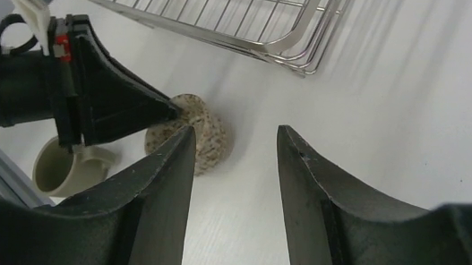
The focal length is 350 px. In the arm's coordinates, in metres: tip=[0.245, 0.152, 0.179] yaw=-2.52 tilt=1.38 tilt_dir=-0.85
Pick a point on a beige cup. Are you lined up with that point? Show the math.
Beige cup: at (81, 166)
Going straight down, the gripper lands at: (330, 196)
Gap right in the picture ≈ -0.249 m
Gap up in the picture ≈ 0.043 m
Picture right, in the arm's axes = (cos(yaw), sin(yaw)) = (cos(-2.52), sin(-2.52)) = (-0.813, -0.582)
Picture up, in the arm's axes = (-sin(yaw), cos(yaw)) = (0.582, -0.813)
Move = gap right * picture right + gap up * picture up = -0.249 * (-0.813, -0.582) + 0.043 * (0.582, -0.813) = (0.227, 0.110) m
New position = tip + move = (0.245, 0.152) + (0.227, 0.110) = (0.472, 0.262) m
Distance to move = sqrt(0.227^2 + 0.110^2) = 0.252 m
Lined up (within 0.02 m)? 0.252 >= 0.02, so no
